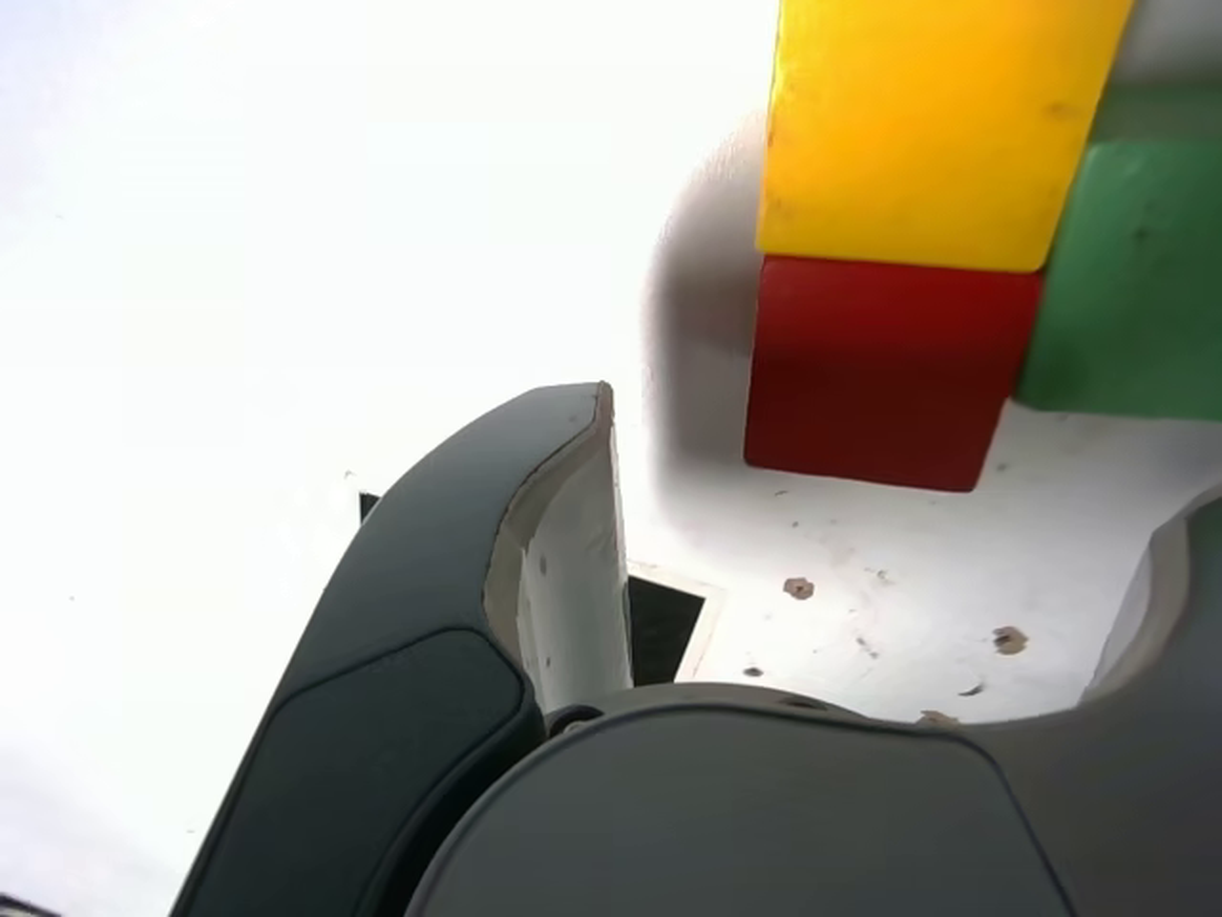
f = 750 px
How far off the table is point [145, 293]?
0.0 inches
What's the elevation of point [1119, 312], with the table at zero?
1.6 inches
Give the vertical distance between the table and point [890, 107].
1.6 inches
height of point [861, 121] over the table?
1.6 inches
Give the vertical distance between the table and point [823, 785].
4.7 inches
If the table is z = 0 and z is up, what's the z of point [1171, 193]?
1.5 inches
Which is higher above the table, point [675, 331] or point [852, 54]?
Point [852, 54]
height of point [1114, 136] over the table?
1.5 inches
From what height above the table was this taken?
6.0 inches
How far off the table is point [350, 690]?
4.5 inches
